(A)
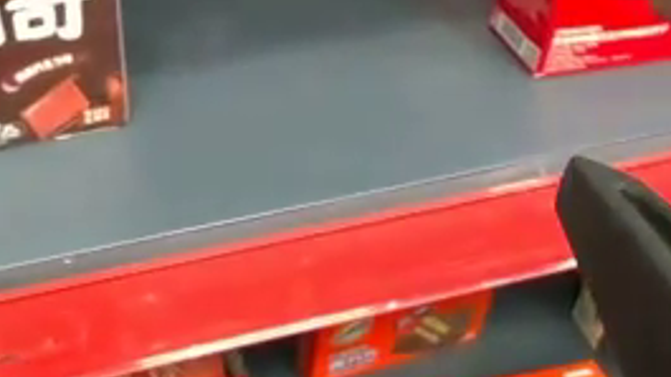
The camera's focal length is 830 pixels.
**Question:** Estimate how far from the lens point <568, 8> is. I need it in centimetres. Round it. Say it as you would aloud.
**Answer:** thirty-two centimetres

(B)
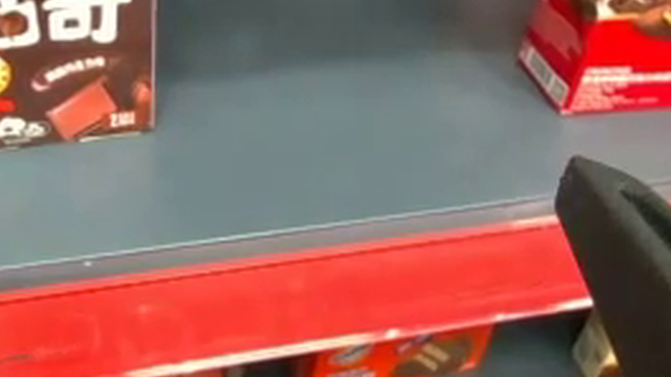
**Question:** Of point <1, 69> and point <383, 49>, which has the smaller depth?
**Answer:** point <1, 69>

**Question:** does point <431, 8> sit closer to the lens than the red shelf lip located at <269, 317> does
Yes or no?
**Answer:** no

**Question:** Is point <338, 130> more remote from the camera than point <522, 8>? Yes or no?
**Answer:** no

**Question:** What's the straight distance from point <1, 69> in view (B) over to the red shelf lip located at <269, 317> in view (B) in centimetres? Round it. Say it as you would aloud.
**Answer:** twelve centimetres

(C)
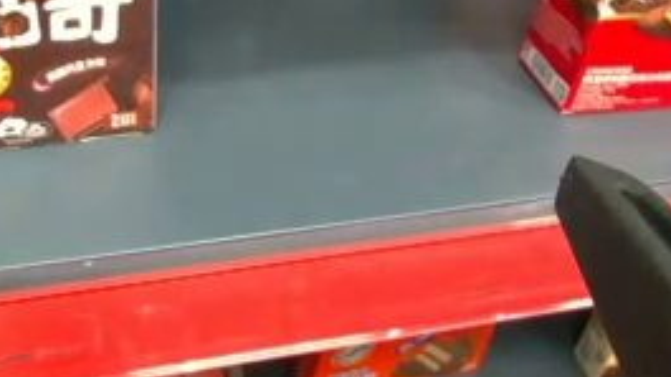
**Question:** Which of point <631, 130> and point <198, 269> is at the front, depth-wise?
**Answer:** point <198, 269>

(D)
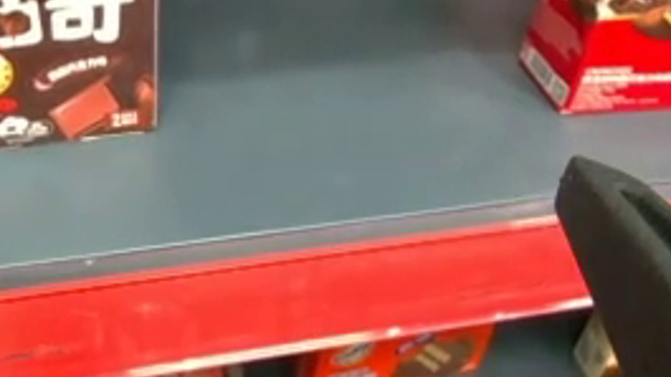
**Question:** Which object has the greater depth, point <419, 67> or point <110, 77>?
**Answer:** point <419, 67>

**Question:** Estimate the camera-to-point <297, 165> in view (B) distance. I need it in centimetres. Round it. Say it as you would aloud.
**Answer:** twenty-nine centimetres

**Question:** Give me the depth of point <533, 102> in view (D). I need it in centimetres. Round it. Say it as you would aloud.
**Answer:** thirty-four centimetres

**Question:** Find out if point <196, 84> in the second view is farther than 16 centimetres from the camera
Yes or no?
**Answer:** yes

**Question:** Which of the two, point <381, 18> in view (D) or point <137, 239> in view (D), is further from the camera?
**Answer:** point <381, 18> in view (D)

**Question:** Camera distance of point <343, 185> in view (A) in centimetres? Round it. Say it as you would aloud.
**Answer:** twenty-eight centimetres

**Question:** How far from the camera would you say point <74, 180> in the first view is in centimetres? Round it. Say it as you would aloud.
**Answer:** twenty-seven centimetres

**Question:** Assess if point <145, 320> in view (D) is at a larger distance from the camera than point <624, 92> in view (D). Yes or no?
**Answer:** no

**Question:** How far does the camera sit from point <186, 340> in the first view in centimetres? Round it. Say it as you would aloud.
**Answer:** twenty-six centimetres

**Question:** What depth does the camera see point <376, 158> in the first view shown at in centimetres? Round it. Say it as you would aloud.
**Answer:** twenty-nine centimetres

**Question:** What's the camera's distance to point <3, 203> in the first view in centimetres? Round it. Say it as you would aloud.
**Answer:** twenty-six centimetres

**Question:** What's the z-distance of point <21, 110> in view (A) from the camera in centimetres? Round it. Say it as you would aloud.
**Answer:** twenty-eight centimetres

